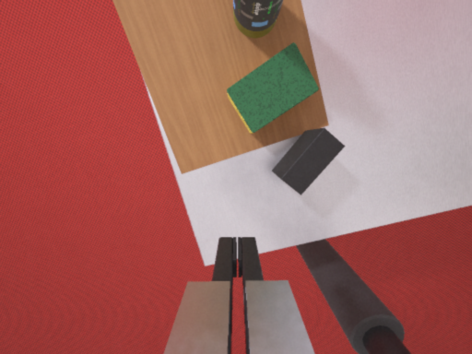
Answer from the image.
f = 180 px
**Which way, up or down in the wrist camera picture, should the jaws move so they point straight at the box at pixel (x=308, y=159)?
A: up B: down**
A

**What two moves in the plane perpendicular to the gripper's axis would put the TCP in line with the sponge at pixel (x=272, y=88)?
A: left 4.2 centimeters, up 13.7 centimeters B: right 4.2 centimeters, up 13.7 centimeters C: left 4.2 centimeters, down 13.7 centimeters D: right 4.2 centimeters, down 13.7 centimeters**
B

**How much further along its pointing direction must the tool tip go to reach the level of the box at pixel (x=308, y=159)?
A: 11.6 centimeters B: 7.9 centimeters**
B

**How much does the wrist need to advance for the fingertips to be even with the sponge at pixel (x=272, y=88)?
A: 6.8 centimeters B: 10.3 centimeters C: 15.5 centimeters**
B

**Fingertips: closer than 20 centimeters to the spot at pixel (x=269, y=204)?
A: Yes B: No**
A

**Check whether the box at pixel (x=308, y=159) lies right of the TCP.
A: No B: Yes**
B

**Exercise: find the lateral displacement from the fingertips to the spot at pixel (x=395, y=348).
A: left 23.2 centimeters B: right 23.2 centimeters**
B

